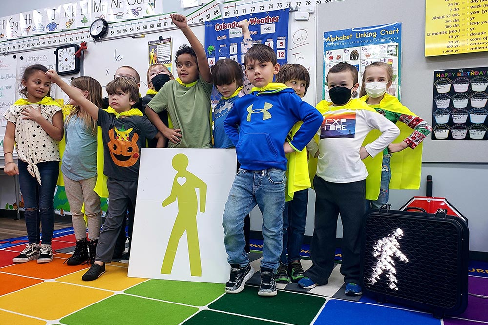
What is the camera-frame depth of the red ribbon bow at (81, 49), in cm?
366.2
